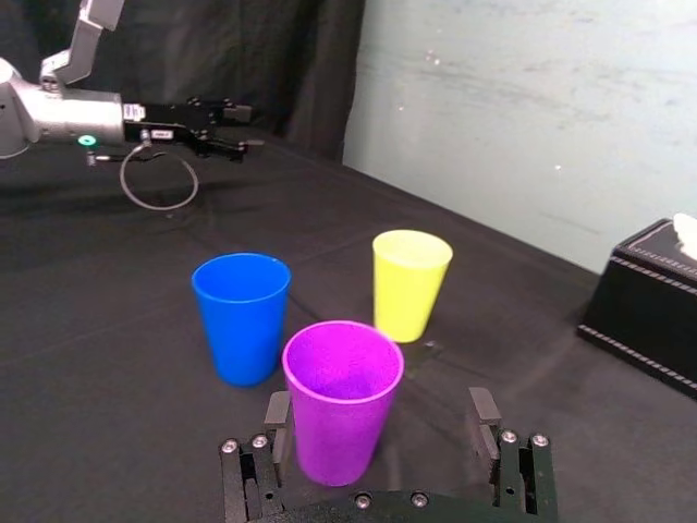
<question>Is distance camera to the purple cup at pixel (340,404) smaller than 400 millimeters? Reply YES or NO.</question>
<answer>YES</answer>
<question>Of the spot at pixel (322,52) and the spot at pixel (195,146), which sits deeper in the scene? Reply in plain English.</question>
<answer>Of the spot at pixel (322,52) and the spot at pixel (195,146), the one farther from the camera is the spot at pixel (322,52).</answer>
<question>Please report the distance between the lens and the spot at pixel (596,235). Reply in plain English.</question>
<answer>The camera is separated from the spot at pixel (596,235) by 746 millimeters.</answer>
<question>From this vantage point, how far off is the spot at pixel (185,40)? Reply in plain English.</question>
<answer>The range from the camera to the spot at pixel (185,40) is 816 millimeters.</answer>
